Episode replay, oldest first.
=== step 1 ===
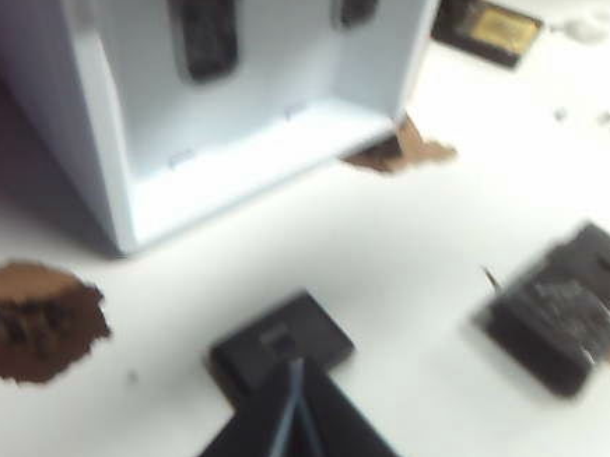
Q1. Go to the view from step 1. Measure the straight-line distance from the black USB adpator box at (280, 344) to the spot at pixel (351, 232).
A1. 116mm

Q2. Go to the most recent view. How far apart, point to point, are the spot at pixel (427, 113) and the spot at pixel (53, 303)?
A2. 332mm

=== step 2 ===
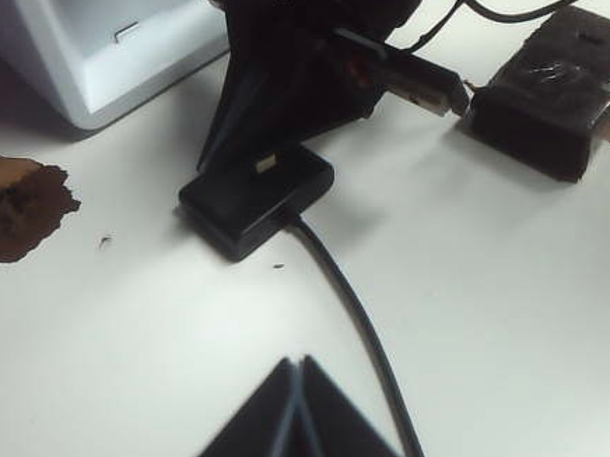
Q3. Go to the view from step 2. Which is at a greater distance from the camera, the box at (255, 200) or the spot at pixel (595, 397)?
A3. the box at (255, 200)

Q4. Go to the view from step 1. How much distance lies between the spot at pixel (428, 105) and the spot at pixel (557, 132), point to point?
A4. 109mm

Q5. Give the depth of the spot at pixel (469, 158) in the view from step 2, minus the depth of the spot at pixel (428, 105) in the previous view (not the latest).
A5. -178mm

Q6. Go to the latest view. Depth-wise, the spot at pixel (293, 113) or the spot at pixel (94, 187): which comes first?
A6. the spot at pixel (293, 113)

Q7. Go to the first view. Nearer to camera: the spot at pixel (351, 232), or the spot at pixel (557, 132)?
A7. the spot at pixel (351, 232)

